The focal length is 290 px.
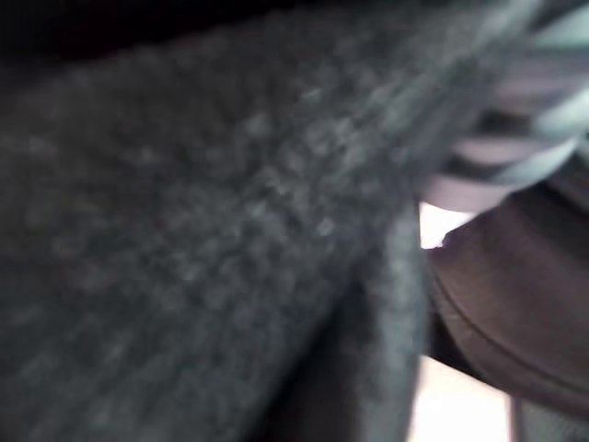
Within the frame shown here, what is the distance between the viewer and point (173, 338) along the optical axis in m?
0.070

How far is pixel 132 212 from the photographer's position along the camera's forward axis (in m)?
0.074

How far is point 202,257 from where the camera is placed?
0.248ft

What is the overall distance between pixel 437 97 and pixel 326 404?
87 millimetres

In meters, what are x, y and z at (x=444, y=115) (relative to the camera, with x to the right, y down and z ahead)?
(0.041, -0.035, 0.083)

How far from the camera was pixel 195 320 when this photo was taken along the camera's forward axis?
0.236 feet

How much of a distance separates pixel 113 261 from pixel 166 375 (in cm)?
3.1

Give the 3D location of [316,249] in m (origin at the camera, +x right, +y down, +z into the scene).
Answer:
(0.004, 0.004, 0.082)

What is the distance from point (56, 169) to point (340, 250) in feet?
0.250

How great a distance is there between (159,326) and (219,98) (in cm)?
6.1

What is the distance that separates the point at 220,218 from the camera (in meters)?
0.077

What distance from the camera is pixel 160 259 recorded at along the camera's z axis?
74 millimetres

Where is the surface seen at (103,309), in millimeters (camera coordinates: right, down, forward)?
(-47, 18, 68)

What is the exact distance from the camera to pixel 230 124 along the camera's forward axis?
78 mm

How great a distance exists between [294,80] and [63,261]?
74 millimetres

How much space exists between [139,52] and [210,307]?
2.90 inches

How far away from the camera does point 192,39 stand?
78mm

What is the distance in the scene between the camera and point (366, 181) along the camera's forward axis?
85mm
